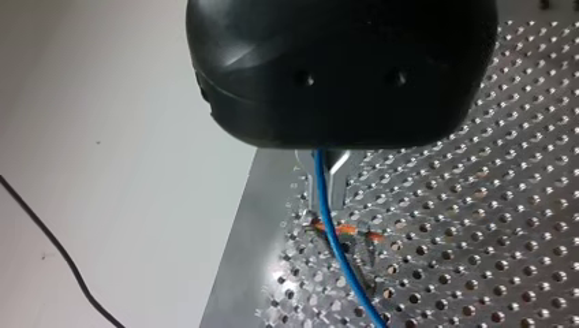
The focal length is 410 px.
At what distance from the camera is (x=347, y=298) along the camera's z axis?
341mm

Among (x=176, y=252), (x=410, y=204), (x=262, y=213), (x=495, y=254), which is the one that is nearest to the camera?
(x=495, y=254)

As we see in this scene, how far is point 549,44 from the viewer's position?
0.40 metres

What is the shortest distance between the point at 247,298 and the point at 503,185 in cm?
23.8

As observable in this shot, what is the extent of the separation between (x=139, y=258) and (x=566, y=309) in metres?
0.70

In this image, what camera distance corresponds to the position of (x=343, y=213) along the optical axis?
0.37 meters

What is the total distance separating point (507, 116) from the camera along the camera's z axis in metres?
0.38

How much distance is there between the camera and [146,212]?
0.84 meters

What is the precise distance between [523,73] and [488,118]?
2.37 inches

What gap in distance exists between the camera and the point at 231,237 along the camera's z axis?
39.0cm

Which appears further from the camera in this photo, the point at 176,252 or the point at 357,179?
the point at 176,252

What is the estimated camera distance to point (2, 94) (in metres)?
1.09

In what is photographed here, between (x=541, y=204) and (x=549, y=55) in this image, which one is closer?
(x=541, y=204)

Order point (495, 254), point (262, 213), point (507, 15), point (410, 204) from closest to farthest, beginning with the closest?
point (495, 254)
point (410, 204)
point (262, 213)
point (507, 15)

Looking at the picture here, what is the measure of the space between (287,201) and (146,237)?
51.5 cm

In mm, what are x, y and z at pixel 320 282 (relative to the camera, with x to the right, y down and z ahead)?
(23, 92, 352)

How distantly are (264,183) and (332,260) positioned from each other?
102 millimetres

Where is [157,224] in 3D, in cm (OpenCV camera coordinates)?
(-26.7, 10.2, 82.0)

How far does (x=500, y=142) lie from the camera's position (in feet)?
1.20

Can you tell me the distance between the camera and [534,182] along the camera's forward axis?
349mm

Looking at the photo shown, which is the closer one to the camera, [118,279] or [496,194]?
[496,194]

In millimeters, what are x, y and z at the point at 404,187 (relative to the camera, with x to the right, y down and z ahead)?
(99, 13, 369)

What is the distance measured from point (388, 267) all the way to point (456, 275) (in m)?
0.05
